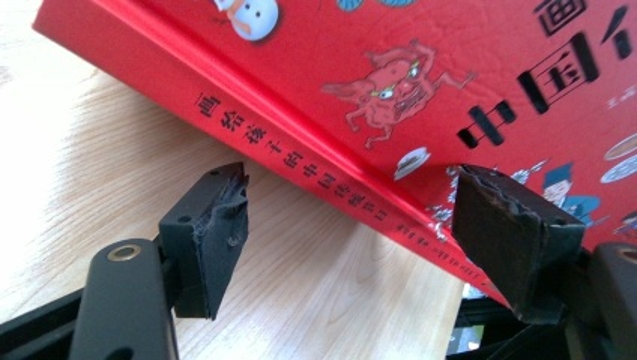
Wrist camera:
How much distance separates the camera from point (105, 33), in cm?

I'd say 8.1 centimeters.

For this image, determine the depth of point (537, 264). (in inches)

About 2.8 inches from the camera.

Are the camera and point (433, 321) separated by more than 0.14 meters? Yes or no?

Yes

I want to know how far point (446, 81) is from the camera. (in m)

0.104 meters or so.

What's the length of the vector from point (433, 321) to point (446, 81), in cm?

28.8 centimeters

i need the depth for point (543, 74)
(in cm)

10.4 centimeters.

